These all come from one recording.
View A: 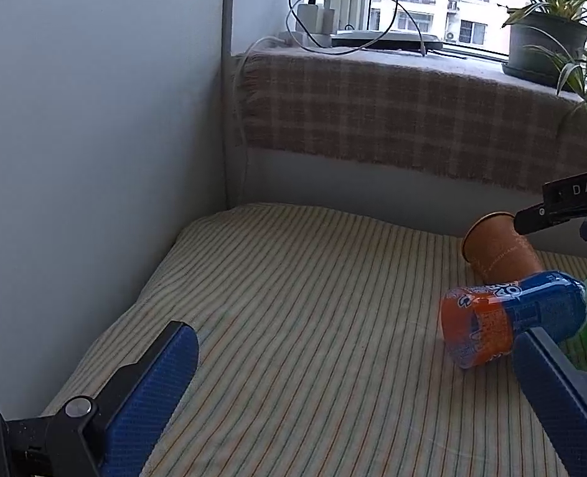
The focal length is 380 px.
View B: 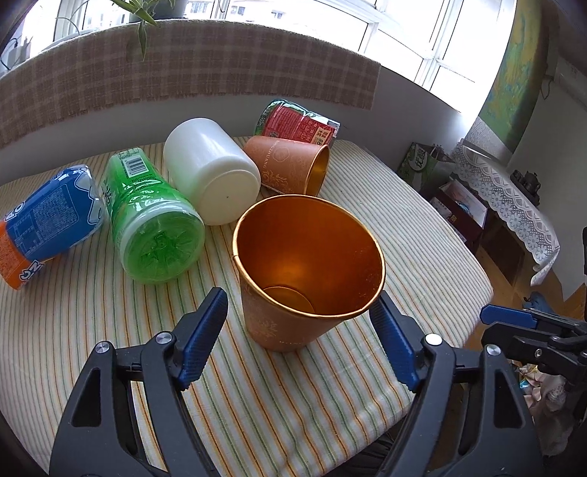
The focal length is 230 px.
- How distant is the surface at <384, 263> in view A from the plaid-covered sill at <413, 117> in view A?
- About 18.2 centimetres, straight-line.
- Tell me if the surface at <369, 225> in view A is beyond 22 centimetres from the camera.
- Yes
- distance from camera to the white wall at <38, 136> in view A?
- I'd estimate 25.7 centimetres.
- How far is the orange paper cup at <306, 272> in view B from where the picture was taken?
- Around 15.8 centimetres.
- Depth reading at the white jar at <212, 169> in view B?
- Roughly 17.6 centimetres from the viewpoint.
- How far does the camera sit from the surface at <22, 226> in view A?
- About 25.9 centimetres from the camera.
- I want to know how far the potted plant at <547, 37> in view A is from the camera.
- I'd estimate 41.5 centimetres.
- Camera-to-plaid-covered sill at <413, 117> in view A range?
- The camera is 43.9 centimetres from the plaid-covered sill at <413, 117> in view A.
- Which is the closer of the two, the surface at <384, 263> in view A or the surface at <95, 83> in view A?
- The surface at <95, 83> in view A is nearer.
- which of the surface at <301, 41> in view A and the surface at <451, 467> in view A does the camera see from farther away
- That's the surface at <301, 41> in view A.
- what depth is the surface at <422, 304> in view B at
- The surface at <422, 304> in view B sits about 24.0 centimetres away.
